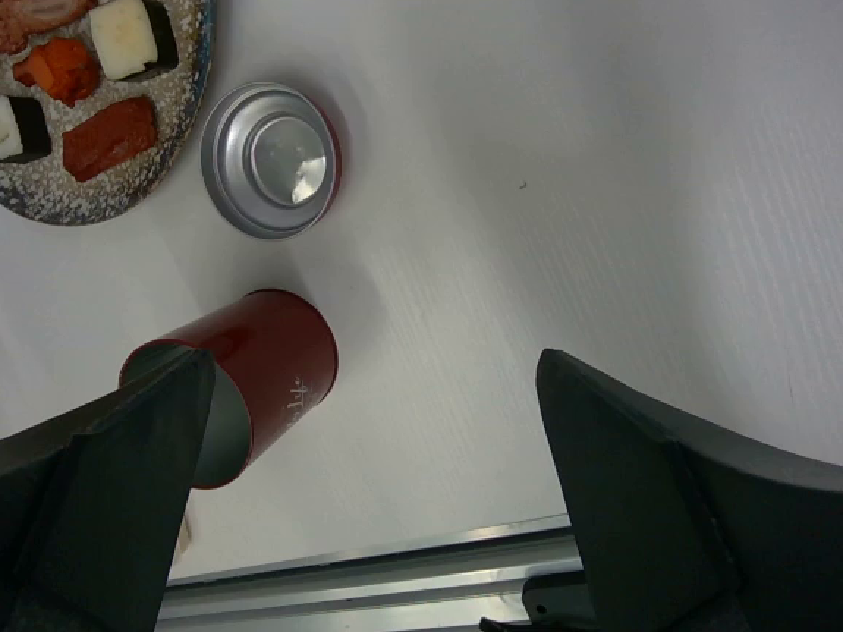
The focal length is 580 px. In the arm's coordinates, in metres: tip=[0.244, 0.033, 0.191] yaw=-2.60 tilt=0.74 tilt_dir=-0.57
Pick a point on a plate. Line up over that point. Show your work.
Plate: at (40, 191)
Going straight down, the gripper lands at: (502, 253)
Error right in the image ≈ -0.326 m
Error up in the image ≈ 0.030 m
Image right, in the arm's axes = (cos(yaw), sin(yaw)) = (cos(-2.60), sin(-2.60)) = (-0.857, -0.516)
Image up, in the arm's axes = (-sin(yaw), cos(yaw)) = (0.516, -0.857)
Move = error right × image right + error up × image up = -0.326 × (-0.857, -0.516) + 0.030 × (0.516, -0.857) = (0.295, 0.143) m
New position = tip + move = (0.244, 0.033) + (0.295, 0.143) = (0.539, 0.176) m
Length of the move = √(0.295² + 0.143²) = 0.328 m
Lined up before the move (within 0.02 m)? 0.328 ≥ 0.02, so no
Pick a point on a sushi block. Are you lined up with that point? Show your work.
Sushi block: at (131, 30)
Going straight down, the gripper lands at: (502, 253)
Error right in the image ≈ -0.209 m
Error up in the image ≈ 0.124 m
Image right, in the arm's axes = (cos(yaw), sin(yaw)) = (cos(-2.60), sin(-2.60)) = (-0.857, -0.516)
Image up, in the arm's axes = (-sin(yaw), cos(yaw)) = (0.516, -0.857)
Move = error right × image right + error up × image up = -0.209 × (-0.857, -0.516) + 0.124 × (0.516, -0.857) = (0.243, 0.002) m
New position = tip + move = (0.244, 0.033) + (0.243, 0.002) = (0.487, 0.035) m
Length of the move = √(0.243² + 0.002²) = 0.243 m
Lined up (within 0.02 m)? 0.243 ≥ 0.02, so no
